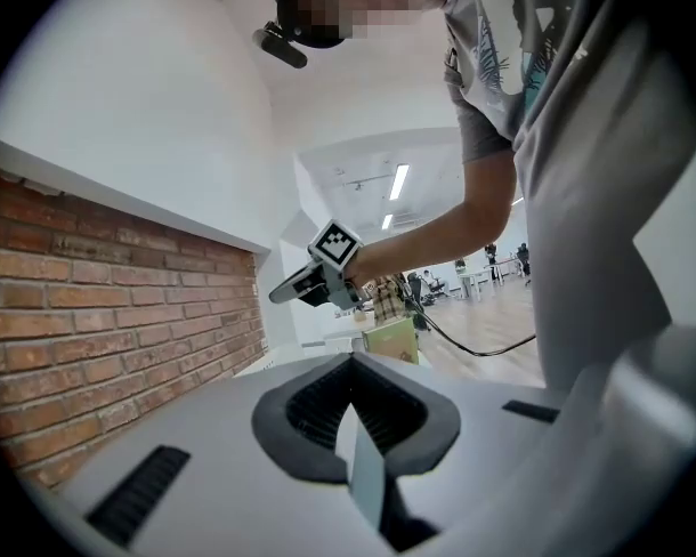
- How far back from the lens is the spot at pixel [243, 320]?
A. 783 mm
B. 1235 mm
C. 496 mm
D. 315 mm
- A
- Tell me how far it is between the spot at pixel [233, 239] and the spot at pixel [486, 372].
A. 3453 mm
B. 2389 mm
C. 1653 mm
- B
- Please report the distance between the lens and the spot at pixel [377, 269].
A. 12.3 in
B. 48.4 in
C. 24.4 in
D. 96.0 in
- A
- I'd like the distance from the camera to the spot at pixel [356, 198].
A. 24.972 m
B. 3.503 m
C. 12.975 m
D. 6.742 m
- B
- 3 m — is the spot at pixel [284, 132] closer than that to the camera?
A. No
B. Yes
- B
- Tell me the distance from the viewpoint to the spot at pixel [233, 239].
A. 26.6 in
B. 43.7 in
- A
